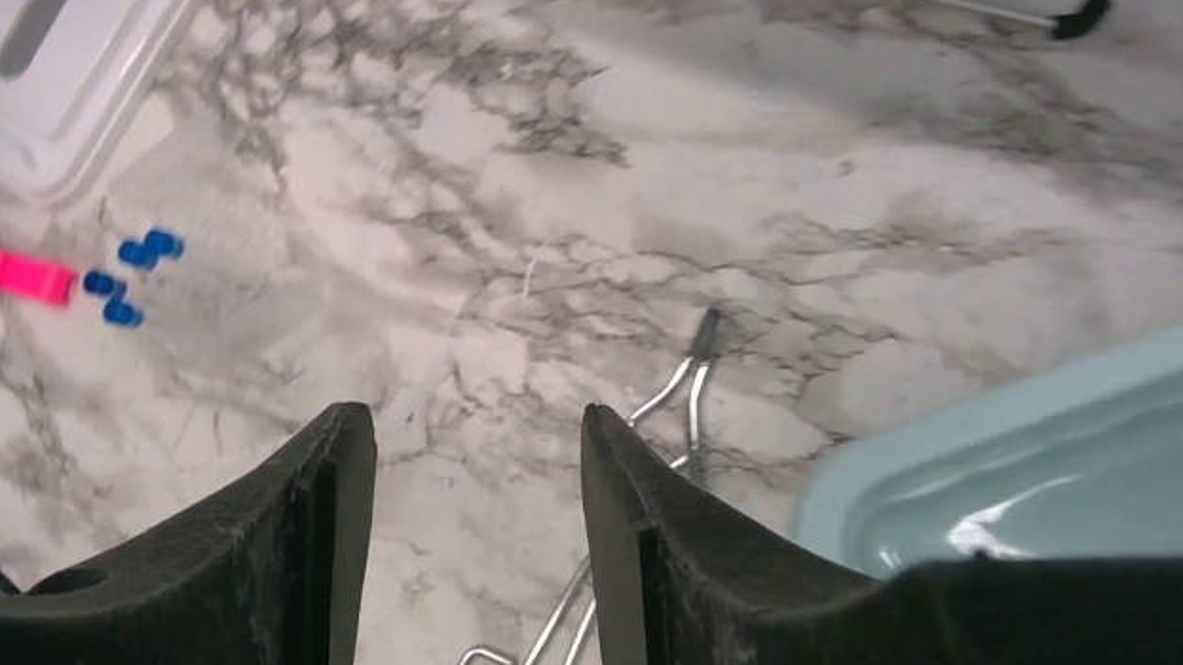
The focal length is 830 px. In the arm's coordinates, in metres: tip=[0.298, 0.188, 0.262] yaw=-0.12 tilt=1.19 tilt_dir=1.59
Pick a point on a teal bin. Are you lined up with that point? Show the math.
Teal bin: pixel (1123, 456)
Where the gripper would land if it went straight down: (668, 504)
Gap right in the picture: about 0.178 m
Gap up in the picture: about 0.012 m
Picture right, in the arm's axes = (cos(yaw), sin(yaw)) = (cos(-0.12), sin(-0.12)) = (0.993, -0.120)
Picture up, in the arm's axes = (-sin(yaw), cos(yaw)) = (0.120, 0.993)
Move = gap right * picture right + gap up * picture up = 0.178 * (0.993, -0.120) + 0.012 * (0.120, 0.993) = (0.178, -0.009) m
Goal = tip + move = (0.298, 0.188) + (0.178, -0.009) = (0.476, 0.179) m
Length of the move = sqrt(0.178^2 + (-0.009)^2) = 0.178 m
Lined up (within 0.02 m)? 0.178 >= 0.02, so no
